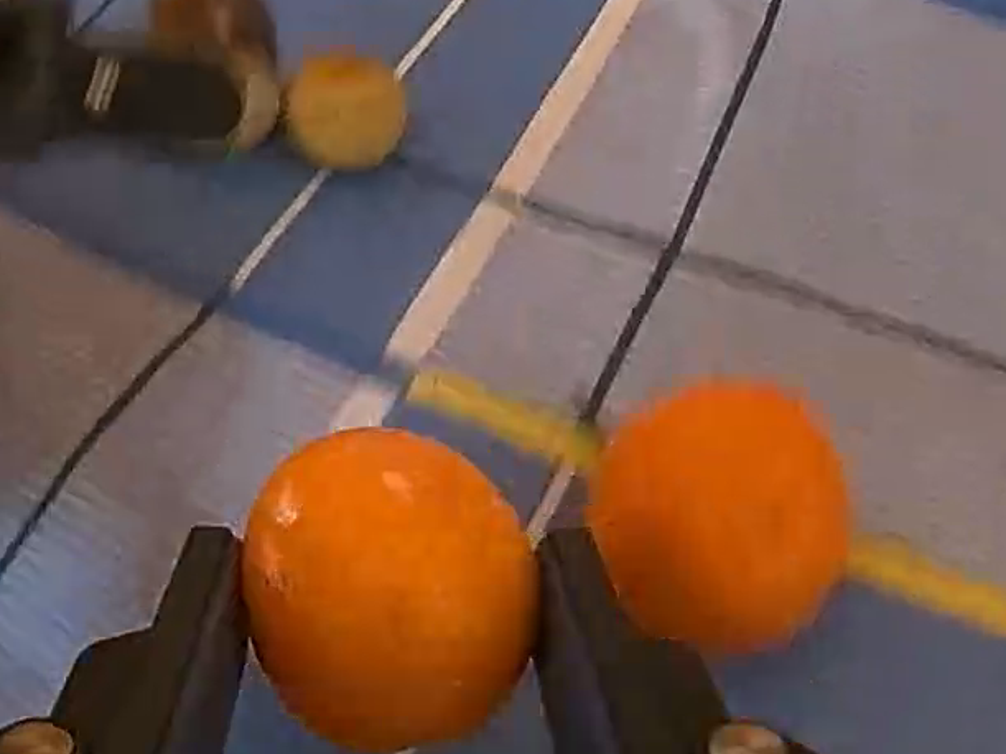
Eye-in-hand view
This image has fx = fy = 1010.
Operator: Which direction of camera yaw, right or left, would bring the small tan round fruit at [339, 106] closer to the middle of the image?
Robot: left
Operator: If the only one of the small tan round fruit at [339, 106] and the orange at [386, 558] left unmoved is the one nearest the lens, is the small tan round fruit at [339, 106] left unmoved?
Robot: no
